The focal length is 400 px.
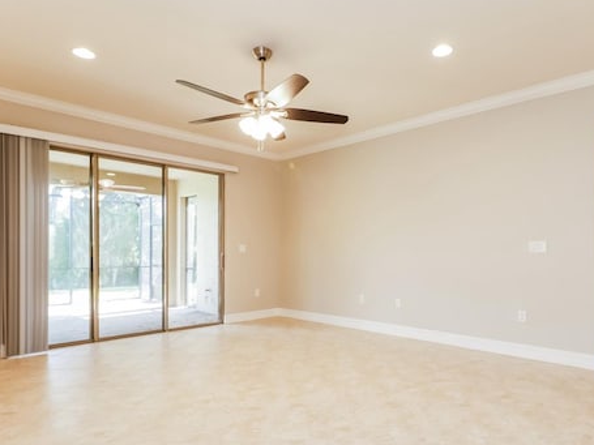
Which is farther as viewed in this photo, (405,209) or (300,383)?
(405,209)

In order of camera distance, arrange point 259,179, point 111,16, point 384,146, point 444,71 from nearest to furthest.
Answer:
point 111,16, point 444,71, point 384,146, point 259,179

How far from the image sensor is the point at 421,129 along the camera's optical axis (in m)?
5.20

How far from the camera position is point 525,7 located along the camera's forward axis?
9.06 feet

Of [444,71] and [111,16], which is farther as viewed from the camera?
[444,71]

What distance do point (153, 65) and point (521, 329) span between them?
15.1ft

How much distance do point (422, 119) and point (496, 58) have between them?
1629mm

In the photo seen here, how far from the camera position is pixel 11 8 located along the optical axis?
10.3 ft

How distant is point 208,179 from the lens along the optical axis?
22.0 ft

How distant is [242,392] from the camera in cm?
328

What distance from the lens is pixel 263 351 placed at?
4588 mm

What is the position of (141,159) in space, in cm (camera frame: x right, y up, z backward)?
(-210, 85, -576)

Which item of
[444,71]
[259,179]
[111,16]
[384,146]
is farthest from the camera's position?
[259,179]

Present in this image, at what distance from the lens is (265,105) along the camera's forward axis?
3249 mm

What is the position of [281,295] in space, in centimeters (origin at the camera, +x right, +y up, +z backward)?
(-26, -131, -714)

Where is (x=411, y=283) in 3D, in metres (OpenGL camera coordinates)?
(1.54, -0.82, -5.18)

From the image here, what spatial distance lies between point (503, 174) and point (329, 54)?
239 centimetres

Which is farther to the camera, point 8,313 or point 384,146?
point 384,146

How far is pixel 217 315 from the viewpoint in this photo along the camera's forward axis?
6551mm

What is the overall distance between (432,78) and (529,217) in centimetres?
181

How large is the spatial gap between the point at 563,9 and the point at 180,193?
5.47 m

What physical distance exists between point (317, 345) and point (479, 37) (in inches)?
143

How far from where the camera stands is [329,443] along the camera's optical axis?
235cm
